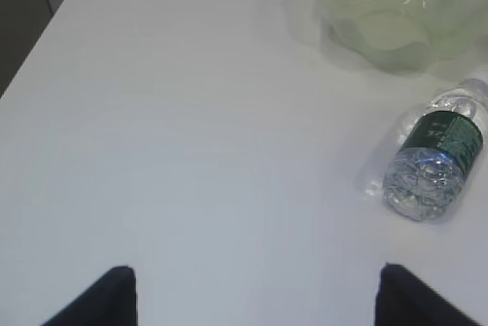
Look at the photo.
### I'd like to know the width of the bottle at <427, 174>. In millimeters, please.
55 millimeters

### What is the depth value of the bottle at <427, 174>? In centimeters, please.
37.3 centimeters

